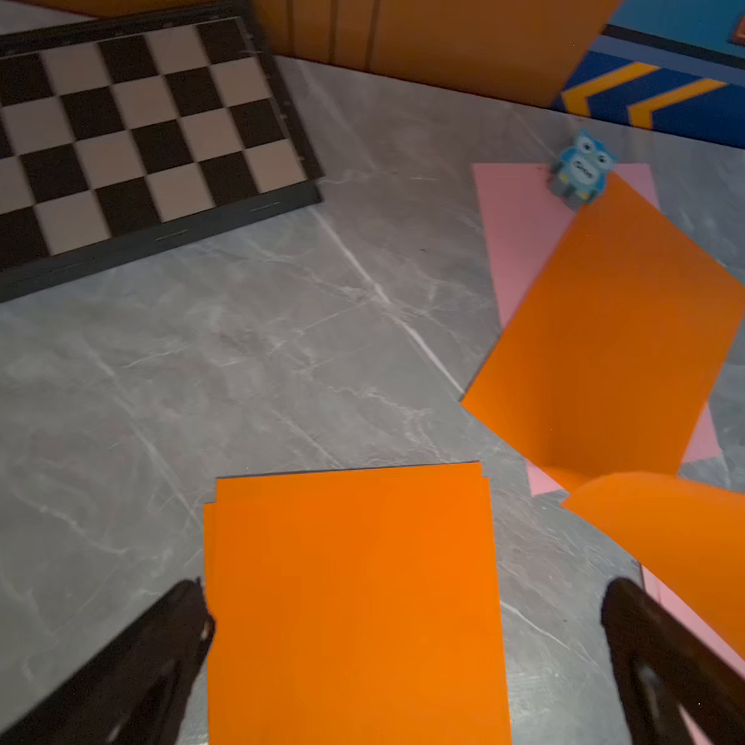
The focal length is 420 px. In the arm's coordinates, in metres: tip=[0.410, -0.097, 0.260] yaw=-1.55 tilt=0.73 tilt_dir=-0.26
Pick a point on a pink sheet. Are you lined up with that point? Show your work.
Pink sheet: pixel (515, 246)
Spot straight below the gripper: (335, 508)
Offset right in the image ≈ 0.164 m
Offset up in the image ≈ 0.221 m
Image right, in the arm's axes = (cos(yaw), sin(yaw)) = (cos(-1.55), sin(-1.55)) = (0.021, -1.000)
Image up, in the arm's axes = (-sin(yaw), cos(yaw)) = (1.000, 0.021)
Move = offset right × image right + offset up × image up = 0.164 × (0.021, -1.000) + 0.221 × (1.000, 0.021) = (0.224, -0.159) m
Goal = tip + move = (0.410, -0.097) + (0.224, -0.159) = (0.634, -0.256) m
Distance to move = √(0.224² + (-0.159)²) = 0.275 m
Lined up (within 0.02 m)? 0.275 ≥ 0.02, so no
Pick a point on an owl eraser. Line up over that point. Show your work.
Owl eraser: pixel (582, 167)
Spot straight below the gripper: (335, 508)
Offset right in the image ≈ 0.231 m
Offset up in the image ≈ 0.297 m
Image right, in the arm's axes = (cos(yaw), sin(yaw)) = (cos(-1.55), sin(-1.55)) = (0.021, -1.000)
Image up, in the arm's axes = (-sin(yaw), cos(yaw)) = (1.000, 0.021)
Move = offset right × image right + offset up × image up = 0.231 × (0.021, -1.000) + 0.297 × (1.000, 0.021) = (0.302, -0.225) m
Goal = tip + move = (0.410, -0.097) + (0.302, -0.225) = (0.712, -0.322) m
Distance to move = √(0.302² + (-0.225)²) = 0.377 m
Already lined up (within 0.02 m)? 0.377 ≥ 0.02, so no
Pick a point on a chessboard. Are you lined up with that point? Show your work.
Chessboard: pixel (63, 162)
Spot straight below the gripper: (335, 508)
Offset right in the image ≈ -0.195 m
Offset up in the image ≈ 0.223 m
Image right, in the arm's axes = (cos(yaw), sin(yaw)) = (cos(-1.55), sin(-1.55)) = (0.021, -1.000)
Image up, in the arm's axes = (-sin(yaw), cos(yaw)) = (1.000, 0.021)
Move = offset right × image right + offset up × image up = -0.195 × (0.021, -1.000) + 0.223 × (1.000, 0.021) = (0.219, 0.200) m
Goal = tip + move = (0.410, -0.097) + (0.219, 0.200) = (0.629, 0.103) m
Distance to move = √(0.219² + 0.200²) = 0.297 m
Lined up (within 0.02 m)? 0.297 ≥ 0.02, so no
